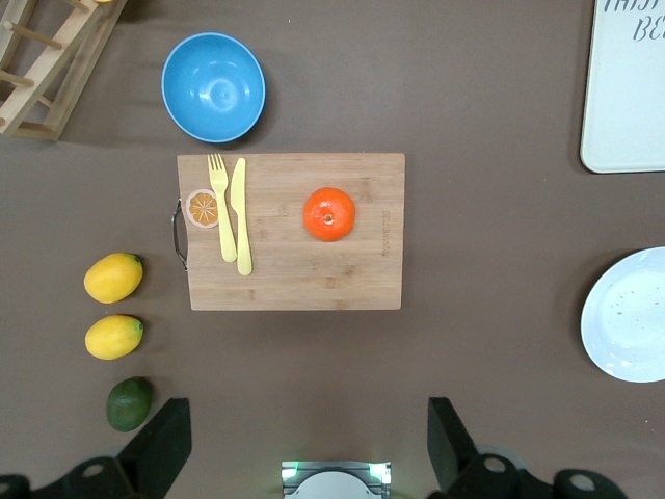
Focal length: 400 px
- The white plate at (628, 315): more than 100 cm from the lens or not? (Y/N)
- N.
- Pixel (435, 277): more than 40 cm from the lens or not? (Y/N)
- Y.
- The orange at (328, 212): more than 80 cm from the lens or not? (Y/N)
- N.
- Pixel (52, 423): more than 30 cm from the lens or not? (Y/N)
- Y.
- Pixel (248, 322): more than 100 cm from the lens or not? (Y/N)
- N.
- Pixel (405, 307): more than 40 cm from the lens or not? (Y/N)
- Y.
